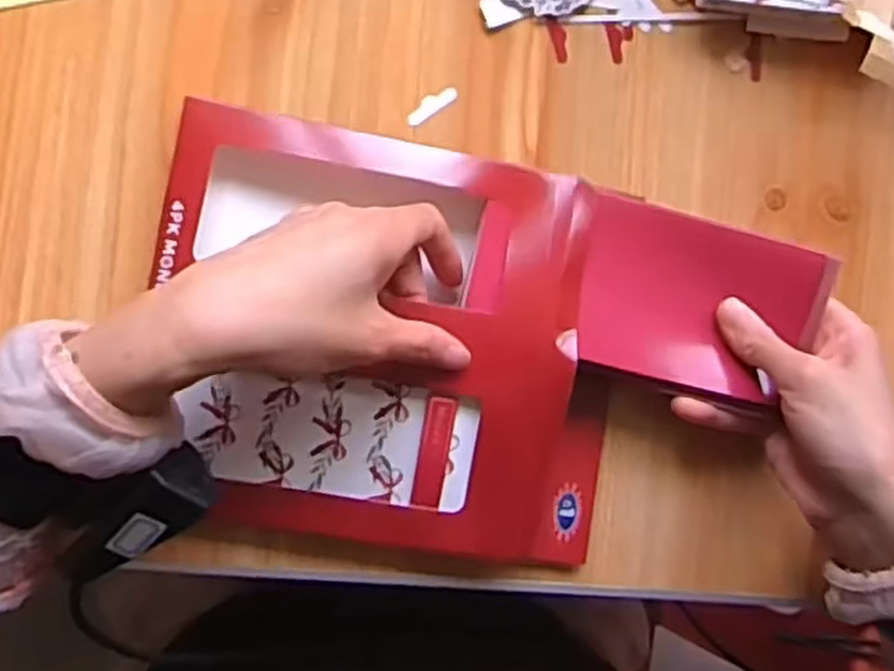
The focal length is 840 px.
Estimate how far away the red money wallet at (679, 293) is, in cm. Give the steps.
Opposite edges: (584, 272), (814, 339)
Actual size ~ 12.0 cm
Size in pixels = sqrt((814 - 584)**2 + (339 - 272)**2) = 240 px
Depth = focal length * actual size / size in pixels = 840 * 12.0 / 240 = 42.0 cm
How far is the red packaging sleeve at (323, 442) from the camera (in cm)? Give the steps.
Opposite edges: (379, 135), (379, 543)
Actual size ~ 19.7 cm
Size in pixels = 543 - 135 = 408 px
Depth = focal length * actual size / size in pixels = 840 * 19.7 / 408 = 40.6 cm
